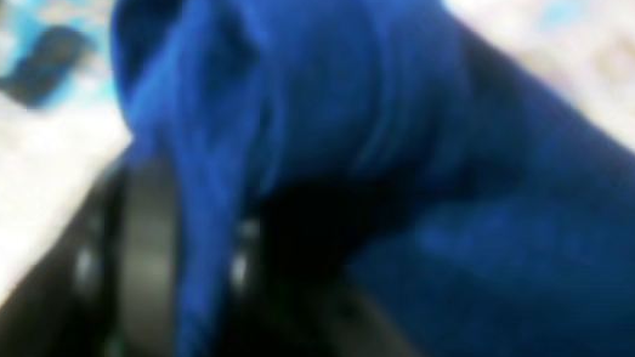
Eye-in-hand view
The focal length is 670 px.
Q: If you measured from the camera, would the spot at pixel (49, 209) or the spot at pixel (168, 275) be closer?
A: the spot at pixel (168, 275)
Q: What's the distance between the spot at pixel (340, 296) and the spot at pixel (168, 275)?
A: 2.3 cm
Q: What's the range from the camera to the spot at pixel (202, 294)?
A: 9.2 cm
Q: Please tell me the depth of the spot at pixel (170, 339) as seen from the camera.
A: 8.9 cm
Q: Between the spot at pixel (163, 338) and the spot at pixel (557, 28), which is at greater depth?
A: the spot at pixel (557, 28)
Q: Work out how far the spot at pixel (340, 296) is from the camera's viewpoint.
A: 8.6 cm
